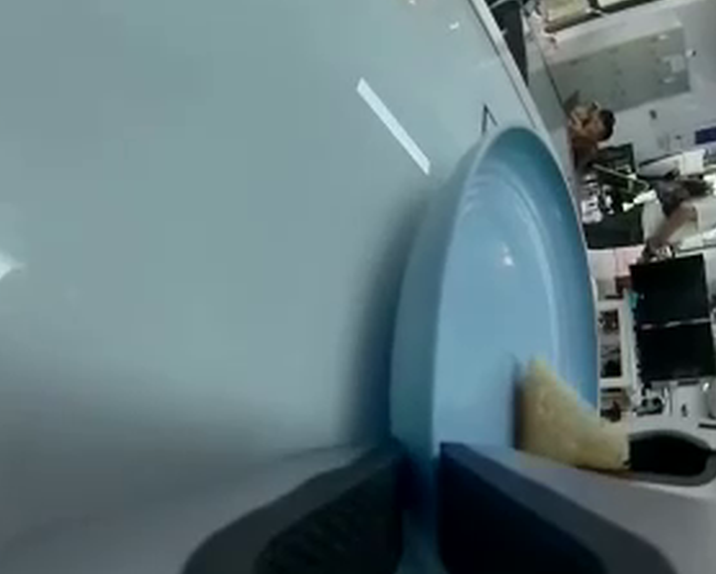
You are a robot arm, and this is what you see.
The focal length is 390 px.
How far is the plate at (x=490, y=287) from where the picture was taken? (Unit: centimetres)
about 19.6 cm
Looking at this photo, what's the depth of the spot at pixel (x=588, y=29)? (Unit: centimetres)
about 325.7 cm
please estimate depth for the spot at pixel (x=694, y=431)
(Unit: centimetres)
about 17.2 cm
